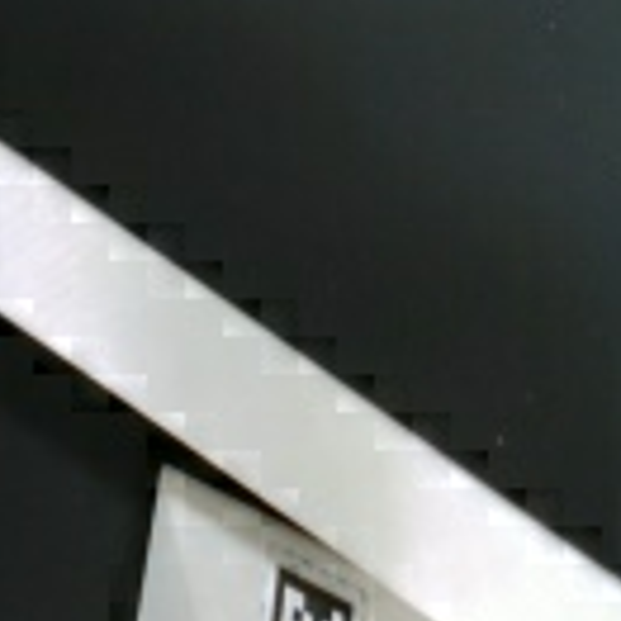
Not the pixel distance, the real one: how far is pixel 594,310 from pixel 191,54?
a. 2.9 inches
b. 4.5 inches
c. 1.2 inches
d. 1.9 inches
b. 4.5 inches

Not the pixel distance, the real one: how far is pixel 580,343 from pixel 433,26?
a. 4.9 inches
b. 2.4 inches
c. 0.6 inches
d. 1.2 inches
b. 2.4 inches

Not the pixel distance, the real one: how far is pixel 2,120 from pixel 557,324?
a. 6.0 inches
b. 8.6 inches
a. 6.0 inches

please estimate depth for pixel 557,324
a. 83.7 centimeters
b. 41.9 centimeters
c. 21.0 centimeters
c. 21.0 centimeters

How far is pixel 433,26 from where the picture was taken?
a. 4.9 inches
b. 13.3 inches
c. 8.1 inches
c. 8.1 inches

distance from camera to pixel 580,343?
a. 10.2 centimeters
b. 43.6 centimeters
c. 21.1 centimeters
c. 21.1 centimeters

